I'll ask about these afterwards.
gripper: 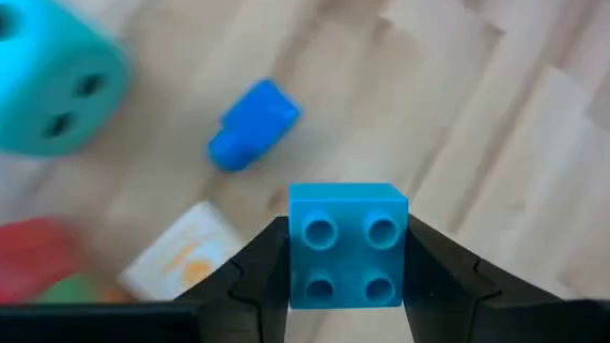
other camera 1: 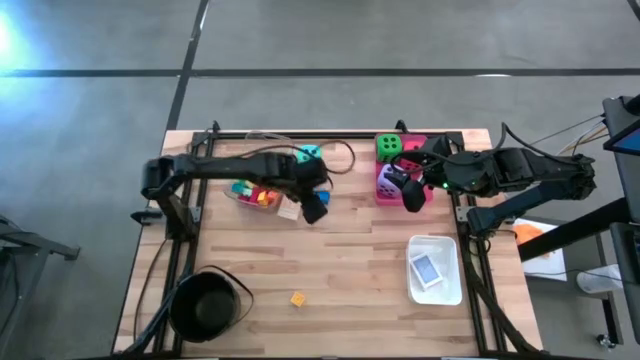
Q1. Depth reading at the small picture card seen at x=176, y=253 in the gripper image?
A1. Around 21.7cm

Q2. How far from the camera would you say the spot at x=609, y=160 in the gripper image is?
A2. Around 26.4cm

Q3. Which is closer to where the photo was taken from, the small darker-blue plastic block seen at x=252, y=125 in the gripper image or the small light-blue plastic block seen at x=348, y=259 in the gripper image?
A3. The small light-blue plastic block

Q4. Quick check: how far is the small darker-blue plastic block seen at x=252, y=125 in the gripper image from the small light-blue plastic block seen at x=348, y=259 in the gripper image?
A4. Around 13.7cm

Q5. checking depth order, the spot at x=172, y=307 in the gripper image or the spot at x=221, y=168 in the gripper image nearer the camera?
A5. The spot at x=172, y=307 in the gripper image

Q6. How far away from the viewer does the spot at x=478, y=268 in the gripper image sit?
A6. Around 7.0cm

